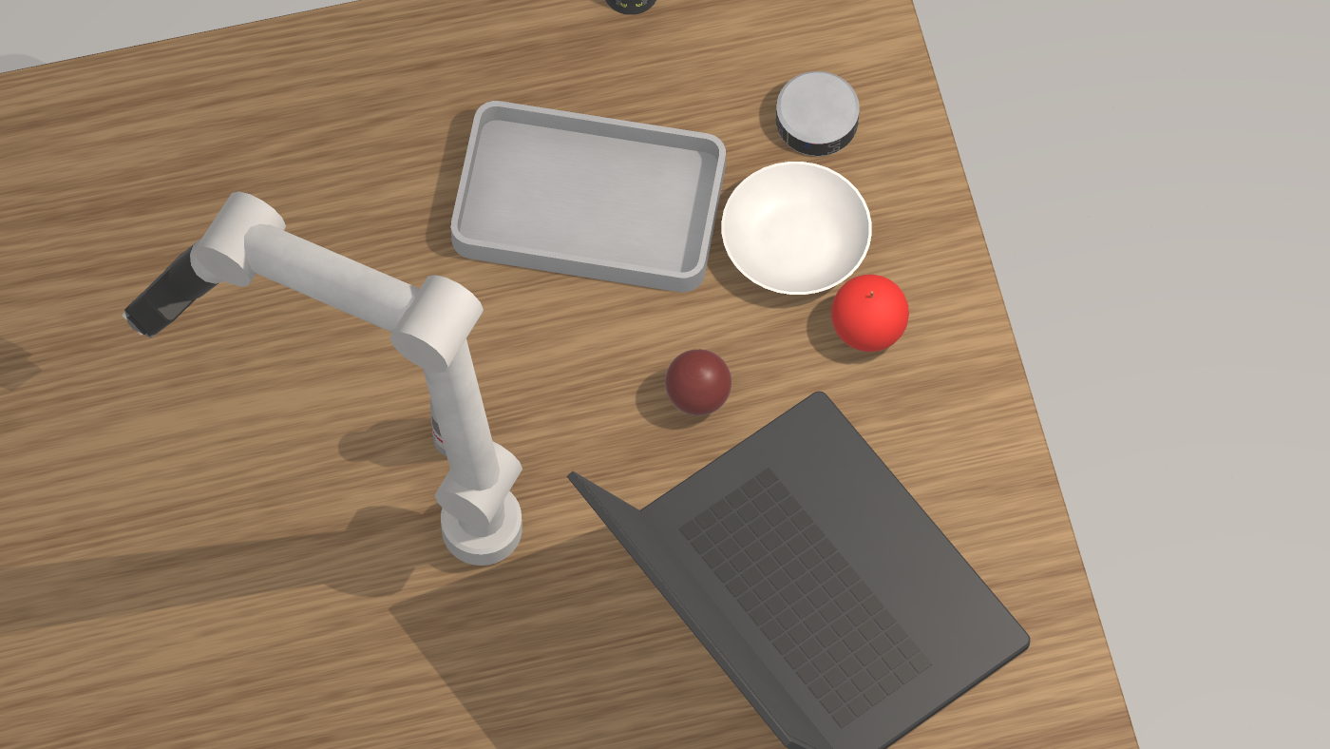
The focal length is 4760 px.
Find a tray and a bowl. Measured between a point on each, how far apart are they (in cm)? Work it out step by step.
Tray: pixel (588, 196), depth ≈ 486.2 cm
Bowl: pixel (796, 228), depth ≈ 484.6 cm
Gap across the image ≈ 21.5 cm
Depth gap = 486.2 - 484.6 = 1.6 cm
Straight-line distance = sqrt(gap across the image^2 + depth gap^2) = sqrt(21.5^2 + 1.6^2) = 21.6 cm
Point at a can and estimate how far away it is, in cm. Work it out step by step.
Position in the image: (817, 113)
Opposite edges: (817, 71), (817, 155)
Size in the image = 155 - 71 = 84 px
Actual size ≈ 9.0 cm
Depth = focal length * actual size / size in the image = 4760 * 9.0 / 84 = 510.0 cm
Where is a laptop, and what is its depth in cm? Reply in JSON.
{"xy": [818, 583], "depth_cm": 466.6}
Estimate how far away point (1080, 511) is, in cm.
575.6
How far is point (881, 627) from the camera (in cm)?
464.5
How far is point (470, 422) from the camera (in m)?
4.452
